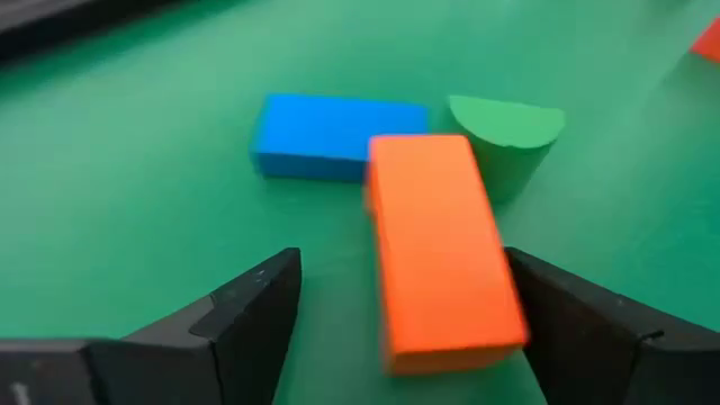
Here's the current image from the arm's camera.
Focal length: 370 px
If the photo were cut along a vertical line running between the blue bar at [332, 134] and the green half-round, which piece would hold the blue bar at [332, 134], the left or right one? left
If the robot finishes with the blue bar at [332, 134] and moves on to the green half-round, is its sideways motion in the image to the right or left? right
